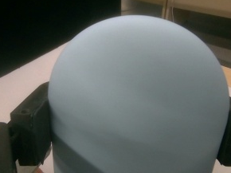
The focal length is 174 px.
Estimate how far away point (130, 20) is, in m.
0.07
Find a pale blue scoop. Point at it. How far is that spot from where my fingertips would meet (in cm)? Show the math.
Where the fingertips would meet: at (121, 87), depth ≈ 11.2 cm
Pale blue scoop: at (138, 96), depth ≈ 6.5 cm
Ahead = object depth - fingertip depth = 6.5 - 11.2 = -4.7 cm
Right of the fingertips ≈ 0.3 cm
Down from the fingertips ≈ 0.1 cm
Straight-line distance = √(ahead² + right² + down²) = √((-4.7)² + 0.3² + 0.1²) = 4.7 cm
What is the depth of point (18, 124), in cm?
6.7
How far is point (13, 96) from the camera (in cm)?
39.0
